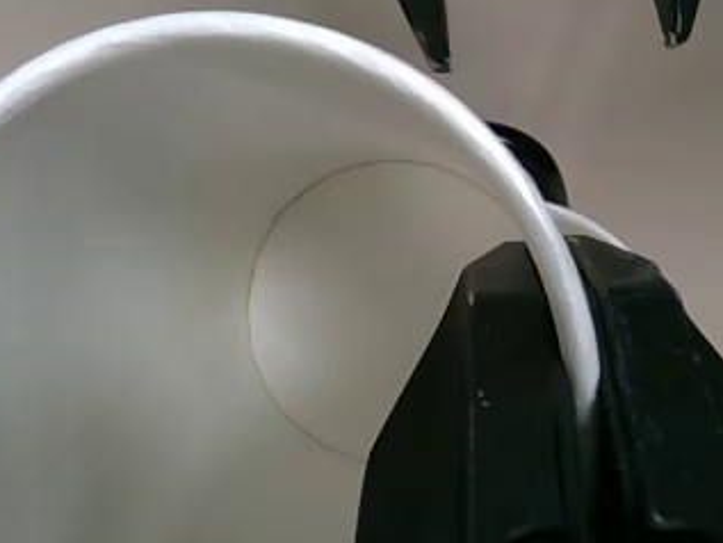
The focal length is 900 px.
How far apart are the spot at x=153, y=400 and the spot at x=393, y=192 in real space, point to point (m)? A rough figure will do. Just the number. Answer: 0.04
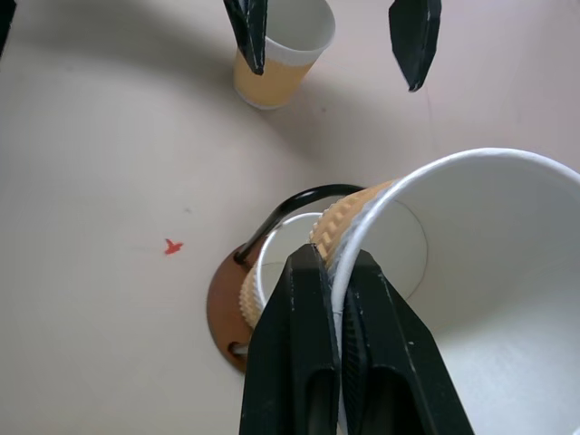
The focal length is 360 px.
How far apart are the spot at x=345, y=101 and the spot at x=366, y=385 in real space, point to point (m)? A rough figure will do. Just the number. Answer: 0.33
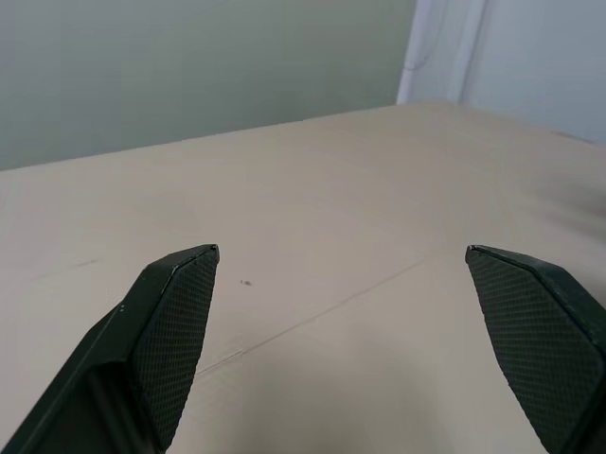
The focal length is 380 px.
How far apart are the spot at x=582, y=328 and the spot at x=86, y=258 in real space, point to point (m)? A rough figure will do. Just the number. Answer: 0.33
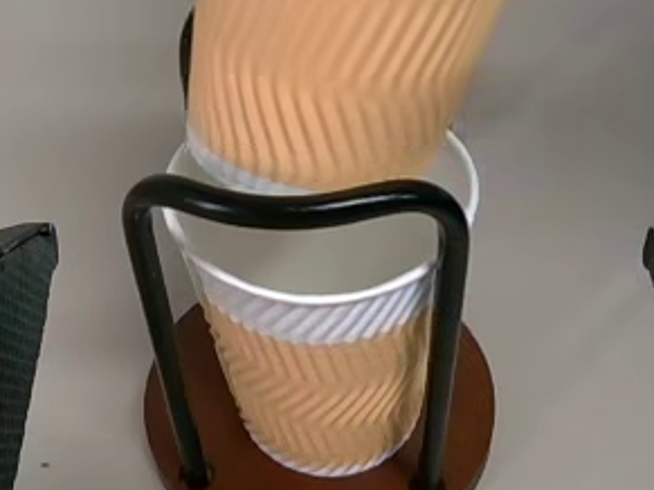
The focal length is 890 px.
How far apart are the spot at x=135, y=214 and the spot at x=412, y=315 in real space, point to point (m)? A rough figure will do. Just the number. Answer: 0.06
